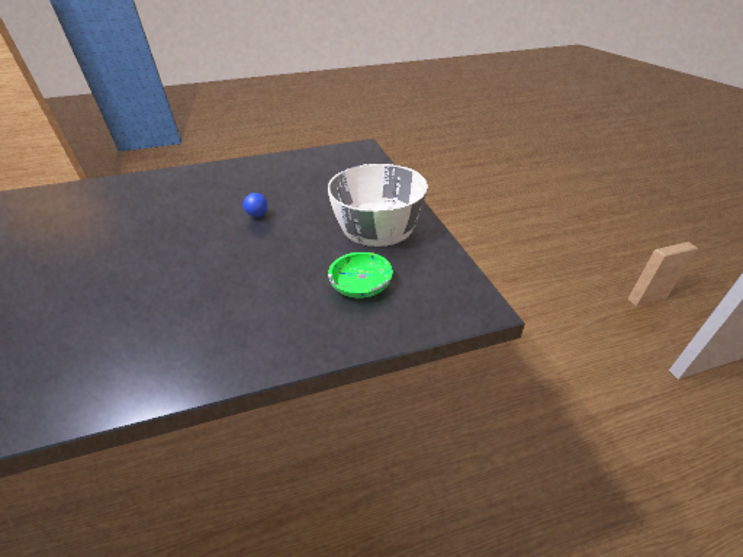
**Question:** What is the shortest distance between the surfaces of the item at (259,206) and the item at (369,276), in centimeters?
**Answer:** 19.1cm

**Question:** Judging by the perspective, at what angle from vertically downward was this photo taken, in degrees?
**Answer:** 49 deg

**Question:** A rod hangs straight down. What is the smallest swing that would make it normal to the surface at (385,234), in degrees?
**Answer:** 73 deg

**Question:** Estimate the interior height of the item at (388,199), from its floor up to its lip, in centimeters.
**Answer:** 6.3cm

